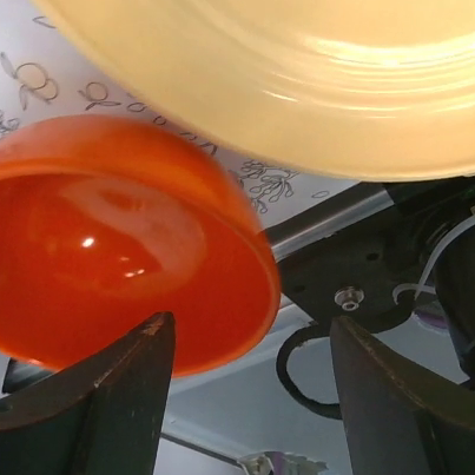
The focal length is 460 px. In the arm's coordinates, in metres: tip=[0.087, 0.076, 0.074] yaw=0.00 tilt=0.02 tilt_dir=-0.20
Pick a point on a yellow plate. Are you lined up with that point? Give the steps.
Yellow plate: pixel (355, 79)
Where the gripper would land: (251, 290)
Error right in the image ≈ 0.030 m
Error up in the image ≈ 0.061 m
Image right, in the arm's axes = (cos(yaw), sin(yaw)) = (cos(0.00), sin(0.00)) = (1.000, 0.000)
Image up, in the arm's axes = (-sin(yaw), cos(yaw)) = (0.000, 1.000)
Move = error right * image right + error up * image up = 0.030 * (1.000, 0.000) + 0.061 * (0.000, 1.000) = (0.030, 0.061) m
Goal = tip + move = (0.087, 0.076) + (0.030, 0.061) = (0.117, 0.137) m
Distance to move = sqrt(0.030^2 + 0.061^2) = 0.068 m
Lined up (within 0.02 m)? 0.068 >= 0.02, so no
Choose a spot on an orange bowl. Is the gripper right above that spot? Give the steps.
Orange bowl: pixel (88, 224)
Where the gripper would land: (251, 290)
Error right in the image ≈ -0.061 m
Error up in the image ≈ 0.002 m
Image right, in the arm's axes = (cos(yaw), sin(yaw)) = (cos(0.00), sin(0.00)) = (1.000, 0.000)
Image up, in the arm's axes = (-sin(yaw), cos(yaw)) = (0.000, 1.000)
Move = error right * image right + error up * image up = -0.061 * (1.000, 0.000) + 0.002 * (0.000, 1.000) = (-0.061, 0.002) m
Goal = tip + move = (0.087, 0.076) + (-0.061, 0.002) = (0.026, 0.078) m
Distance to move = sqrt((-0.061)^2 + 0.002^2) = 0.061 m
Lined up (within 0.02 m)? 0.061 >= 0.02, so no
